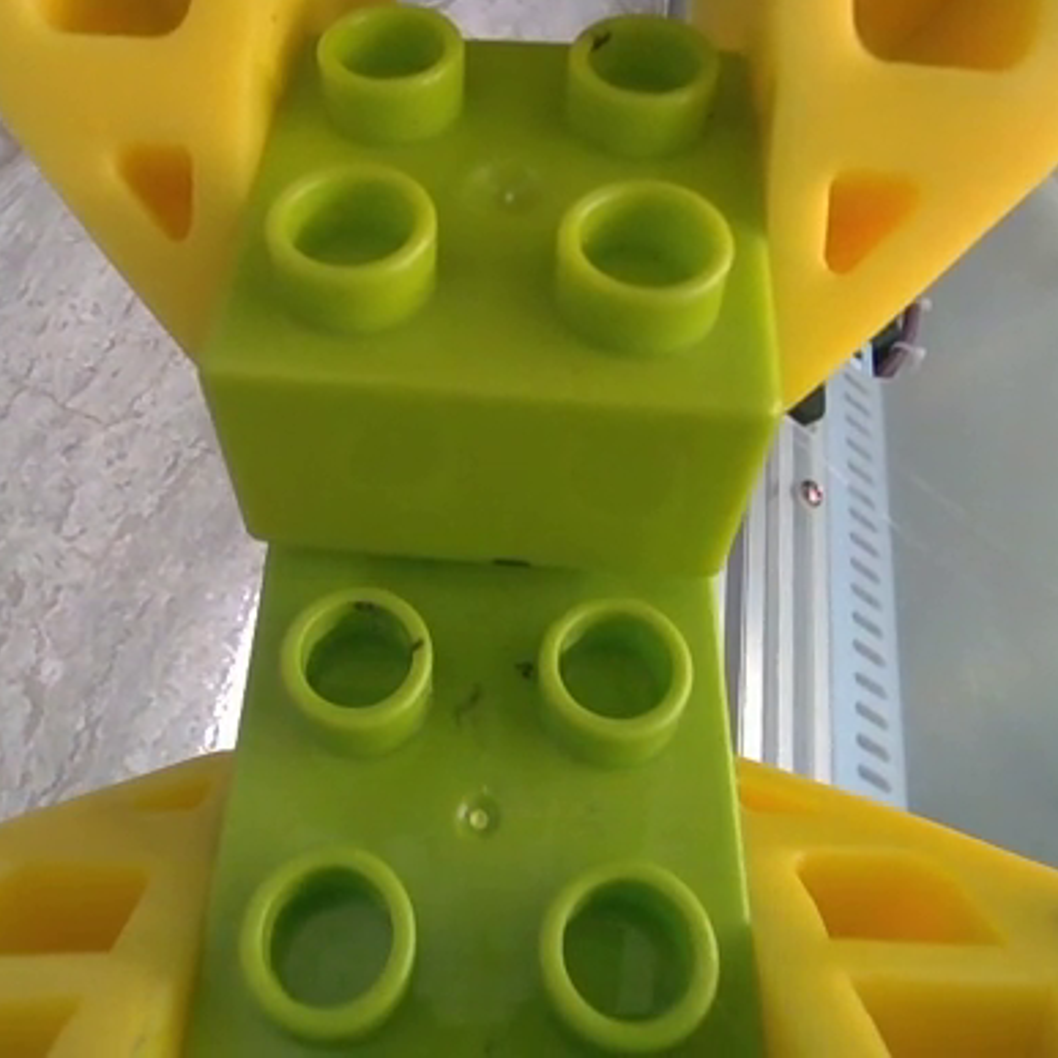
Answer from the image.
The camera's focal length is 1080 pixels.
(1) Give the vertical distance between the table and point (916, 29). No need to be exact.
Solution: 184 millimeters.
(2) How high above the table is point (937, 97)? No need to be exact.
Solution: 186 millimeters.
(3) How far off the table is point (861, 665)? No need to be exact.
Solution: 0 millimeters.
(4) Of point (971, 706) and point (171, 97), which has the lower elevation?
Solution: Point (971, 706).
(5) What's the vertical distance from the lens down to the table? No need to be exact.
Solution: 204 millimeters.
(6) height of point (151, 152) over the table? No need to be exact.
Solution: 152 millimeters.
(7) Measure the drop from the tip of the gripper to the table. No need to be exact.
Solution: 127 millimeters.
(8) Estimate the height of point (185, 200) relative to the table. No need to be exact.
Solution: 150 millimeters.
